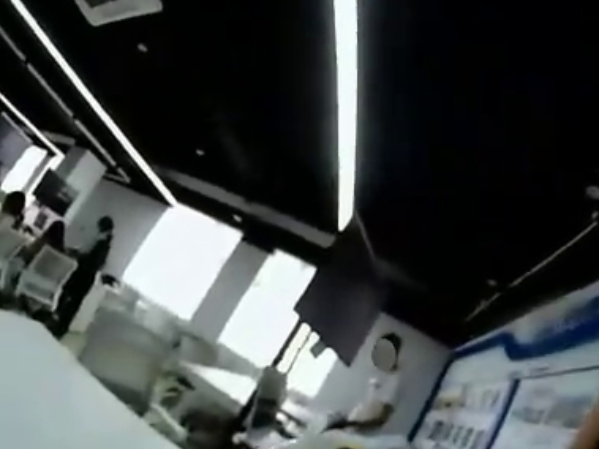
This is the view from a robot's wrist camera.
Judging from the image, how far is the point at (182,215) from the point at (400,46)?
(A) 10.52 metres (B) 22.91 metres (C) 4.83 metres
C
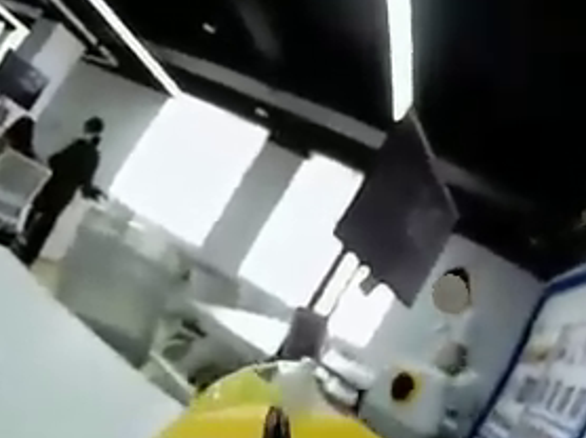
Judging from the image, how far is the point at (98,365) from the point at (249,300)?
(A) 4.07 metres (B) 8.83 metres
A
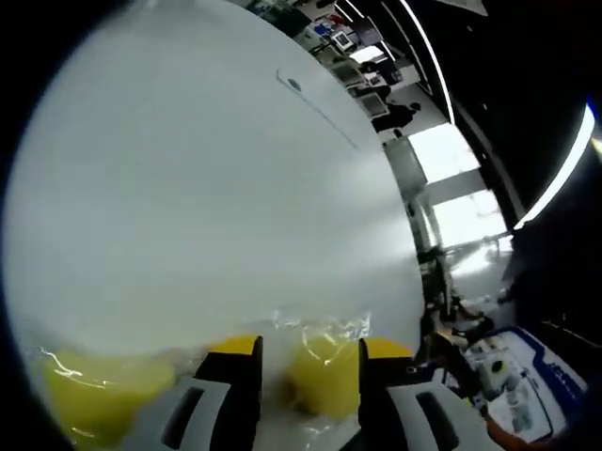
Judging from the image, how far is the point at (388,205) from the point at (179,305)?
(A) 1.94 metres (B) 1.04 metres (C) 0.56 metres
C
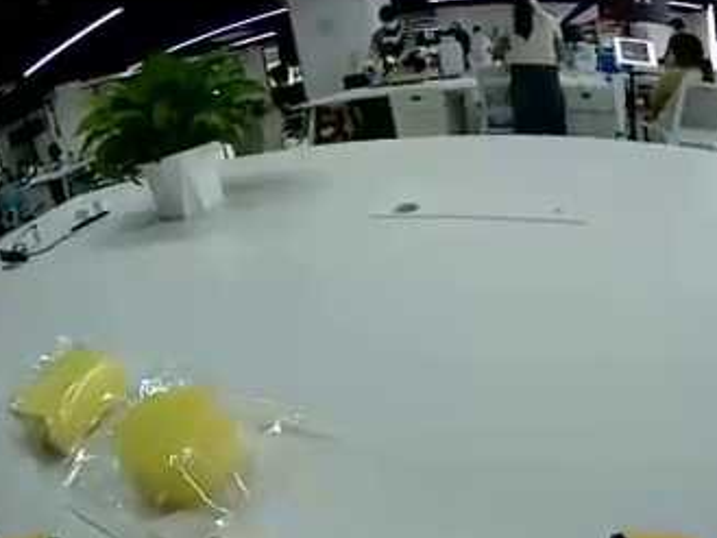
Judging from the image, how far is the point at (199,493) from the point at (402,221)?
(A) 0.92 metres (B) 0.45 metres (C) 1.88 metres
B
